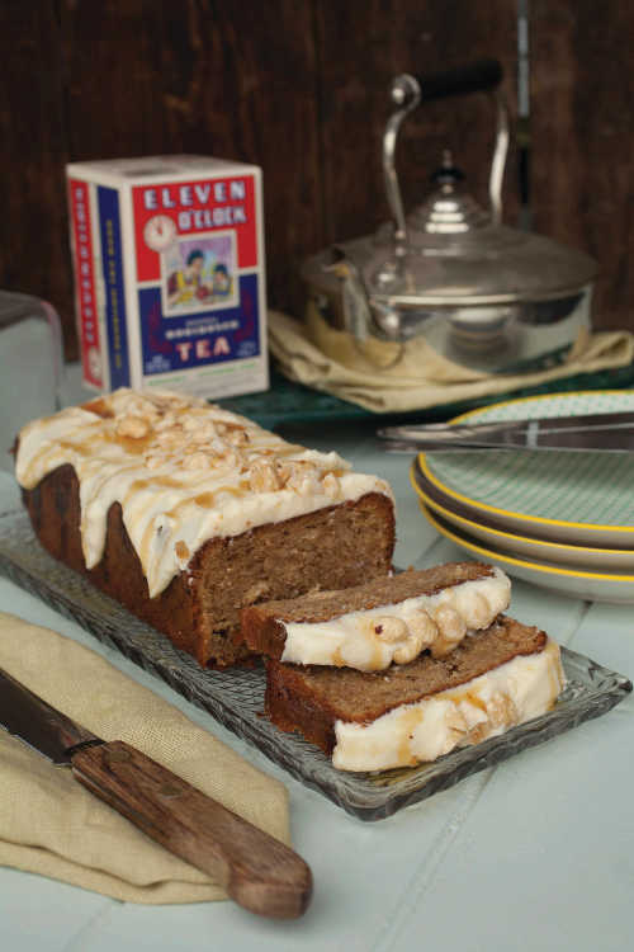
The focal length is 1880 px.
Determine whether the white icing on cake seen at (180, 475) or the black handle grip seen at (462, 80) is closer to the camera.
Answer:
white icing on cake
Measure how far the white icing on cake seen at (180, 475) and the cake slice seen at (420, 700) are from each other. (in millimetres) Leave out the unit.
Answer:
179
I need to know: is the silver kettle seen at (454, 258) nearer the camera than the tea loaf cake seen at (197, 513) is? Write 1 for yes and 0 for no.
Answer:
0
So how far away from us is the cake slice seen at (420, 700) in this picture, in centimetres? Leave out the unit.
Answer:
75.1
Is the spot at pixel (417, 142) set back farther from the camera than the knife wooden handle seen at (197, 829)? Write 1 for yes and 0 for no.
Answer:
1
